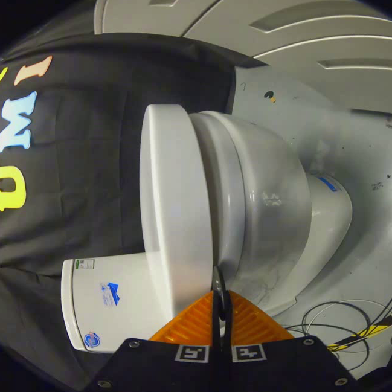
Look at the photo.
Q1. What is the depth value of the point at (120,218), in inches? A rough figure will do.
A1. 45 in

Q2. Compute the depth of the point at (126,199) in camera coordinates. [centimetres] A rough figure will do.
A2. 111 cm

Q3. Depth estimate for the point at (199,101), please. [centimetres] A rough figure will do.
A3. 100 cm

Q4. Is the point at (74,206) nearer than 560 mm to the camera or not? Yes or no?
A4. no

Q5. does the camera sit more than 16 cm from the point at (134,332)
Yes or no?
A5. yes

